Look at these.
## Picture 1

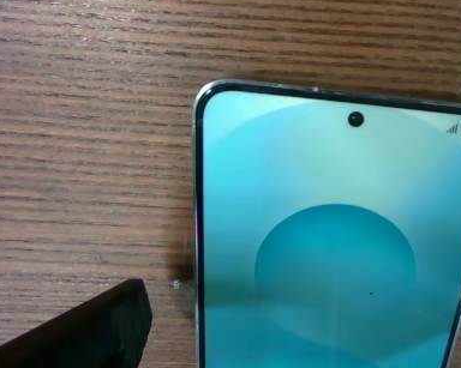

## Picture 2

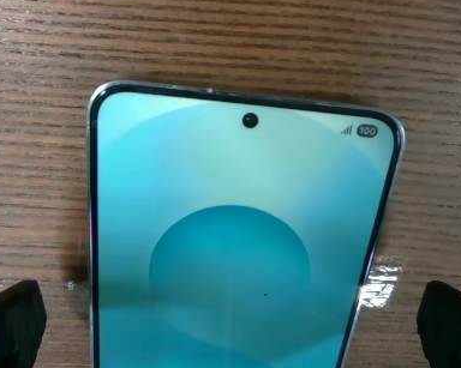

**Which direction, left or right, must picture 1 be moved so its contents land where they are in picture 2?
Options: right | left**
left

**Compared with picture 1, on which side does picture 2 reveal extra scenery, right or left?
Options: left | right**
right

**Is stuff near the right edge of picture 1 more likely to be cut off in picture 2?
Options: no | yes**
no

